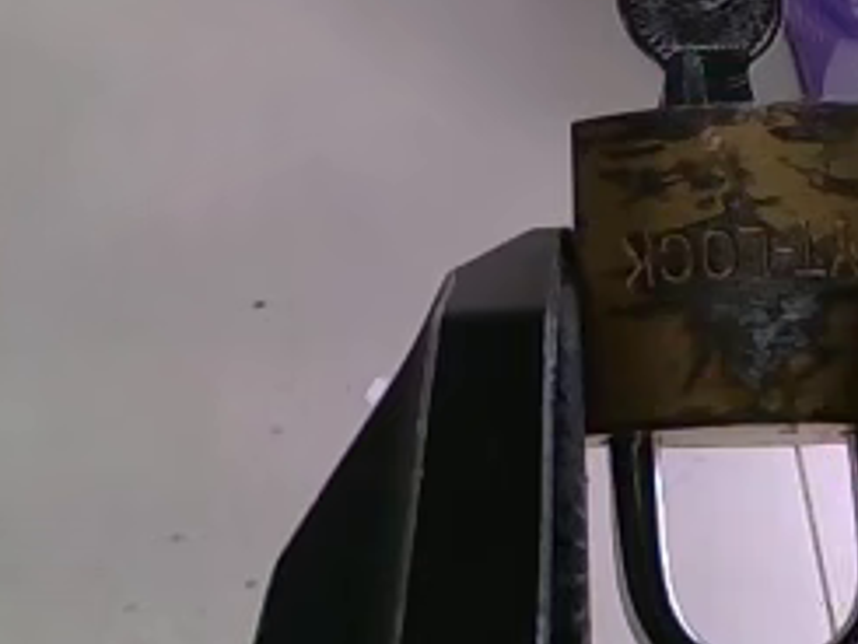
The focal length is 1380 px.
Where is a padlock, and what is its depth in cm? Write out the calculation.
Location: (740, 229)
Edges: (740, 106), (740, 425)
Size in pixels = 425 - 106 = 319 px
Physical size: about 2.2 cm
Depth = focal length * physical size / size in pixels = 1380 * 2.2 / 319 = 9.5 cm
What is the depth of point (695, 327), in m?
0.09
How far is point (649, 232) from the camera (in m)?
0.10
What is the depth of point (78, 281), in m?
0.18
